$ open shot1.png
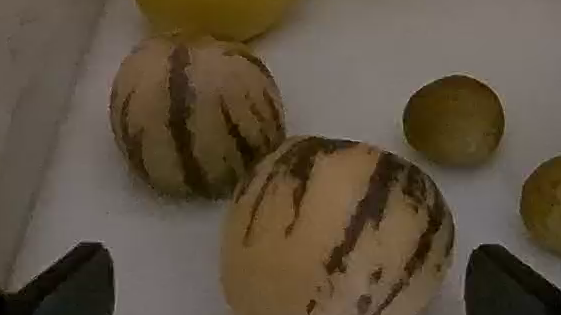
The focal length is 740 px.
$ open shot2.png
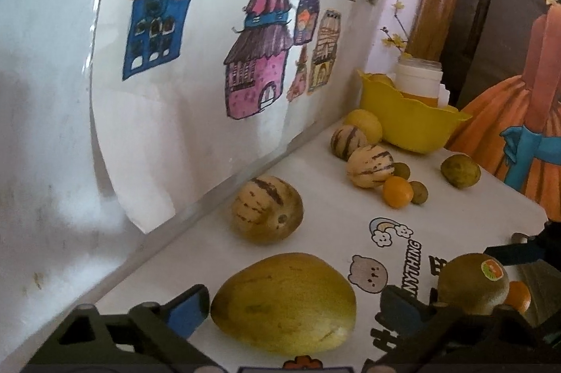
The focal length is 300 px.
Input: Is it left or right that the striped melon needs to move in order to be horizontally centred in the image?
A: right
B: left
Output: B
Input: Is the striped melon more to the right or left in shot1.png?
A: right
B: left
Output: B
